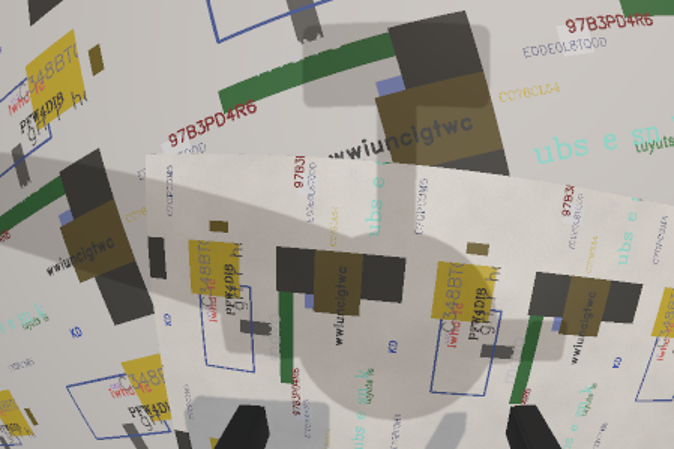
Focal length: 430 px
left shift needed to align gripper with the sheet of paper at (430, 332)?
No
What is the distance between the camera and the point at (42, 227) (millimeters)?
176 mm
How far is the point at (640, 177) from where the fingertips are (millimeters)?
144 mm
